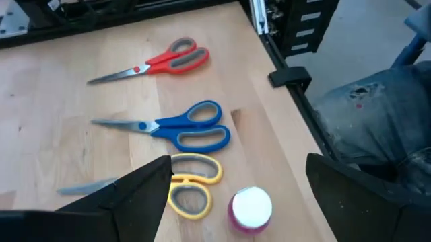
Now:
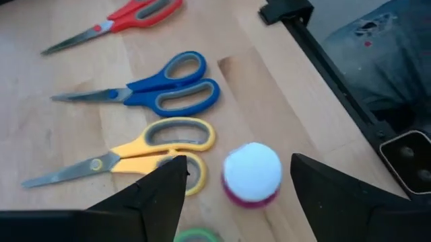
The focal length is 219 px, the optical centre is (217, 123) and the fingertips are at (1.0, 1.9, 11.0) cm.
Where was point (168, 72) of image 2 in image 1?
[190, 115]
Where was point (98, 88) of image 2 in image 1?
[131, 118]
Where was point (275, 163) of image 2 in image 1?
[267, 204]
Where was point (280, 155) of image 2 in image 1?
[272, 199]
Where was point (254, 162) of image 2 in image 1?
[253, 202]
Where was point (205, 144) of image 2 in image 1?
[213, 179]
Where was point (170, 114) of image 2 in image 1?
[187, 150]
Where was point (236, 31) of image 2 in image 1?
[249, 89]
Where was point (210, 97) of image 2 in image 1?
[222, 141]
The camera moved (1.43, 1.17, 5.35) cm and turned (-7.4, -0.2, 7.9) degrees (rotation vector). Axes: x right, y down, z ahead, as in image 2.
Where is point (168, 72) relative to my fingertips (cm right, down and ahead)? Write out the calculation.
In image 1: (190, 115)
Lens distortion: small
Without the rotation = (190, 115) rotated by (7.4, 0.2, -7.9) degrees = (188, 90)
Disparity in x = 188 - 168 = 20 px
Pixels from centre = 188 - 217 = -29 px
Depth = (focal length * move right - pixels from centre * move ahead) / disparity = (219 * 1.43 - (-29) * 5.35) / 20 = (313.17 - (-155.15)) / 20 = 468.32 / 20 = 23.4 cm
Right of the camera = (x - centre x) * depth / focal length = (168 - 217) * 23.4 / 219 = -5.2 cm
Down from the camera = (y - centre y) * depth / focal length = (72 - 123) * 23.4 / 219 = -5.4 cm
From the fingertips = (right, down, depth) - fingertips = (-5.2, -5.4, 23.4) - (1.0, 1.9, 11.0) = (-6.2, -7.3, 12.4) cm
Would closing now pinch that exact spot? no
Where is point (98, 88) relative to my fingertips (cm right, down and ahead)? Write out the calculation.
In image 1: (131, 118)
Lens distortion: small
Without the rotation = (131, 118) rotated by (7.4, 0.2, -7.9) degrees = (129, 102)
Disparity in x = 129 - 98 = 31 px
Pixels from centre = 129 - 217 = -88 px
Depth = (focal length * move right - pixels from centre * move ahead) / disparity = (219 * 1.43 - (-88) * 5.35) / 31 = (313.17 - (-470.8)) / 31 = 783.97 / 31 = 25.3 cm
Right of the camera = (x - centre x) * depth / focal length = (98 - 217) * 25.3 / 219 = -13.7 cm
Down from the camera = (y - centre y) * depth / focal length = (88 - 123) * 25.3 / 219 = -4.0 cm
From the fingertips = (right, down, depth) - fingertips = (-13.7, -4.0, 25.3) - (1.0, 1.9, 11.0) = (-14.7, -5.9, 14.3) cm
Would closing now pinch that exact spot? no
